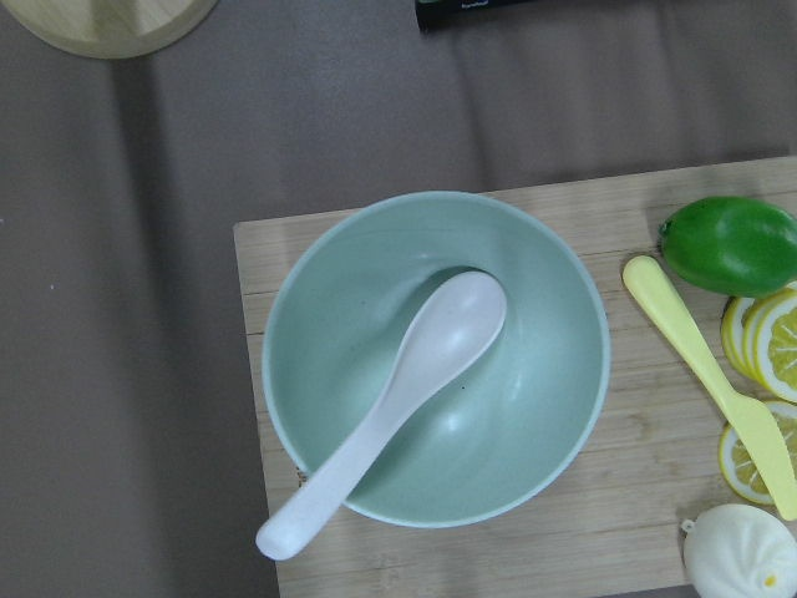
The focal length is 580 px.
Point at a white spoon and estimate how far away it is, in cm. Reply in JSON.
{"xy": [457, 323], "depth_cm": 26.0}
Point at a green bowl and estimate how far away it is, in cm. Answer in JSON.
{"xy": [504, 429], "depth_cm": 26.5}
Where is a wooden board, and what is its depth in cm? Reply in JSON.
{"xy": [599, 535], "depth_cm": 33.2}
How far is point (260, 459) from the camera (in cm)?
33.9
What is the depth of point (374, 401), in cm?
26.5
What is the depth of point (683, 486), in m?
0.332
